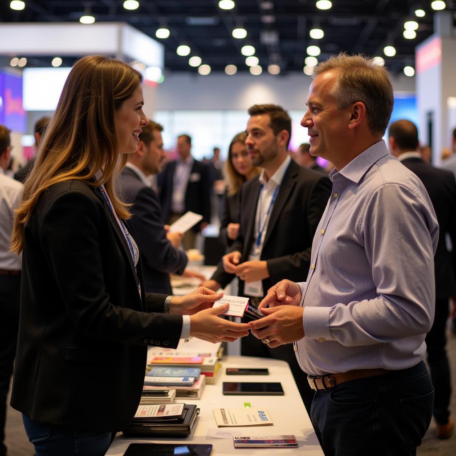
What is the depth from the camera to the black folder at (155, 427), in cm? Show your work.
Edge pixels: (122, 433), (199, 410)
Real span across the view ~ 25.8 cm
Apparent span = sqrt((199 - 122)**2 + (433 - 410)**2) = 80 px
Focal length ~ 540 px
Depth = focal length * real span / apparent span = 540 * 25.8 / 80 = 174.2 cm
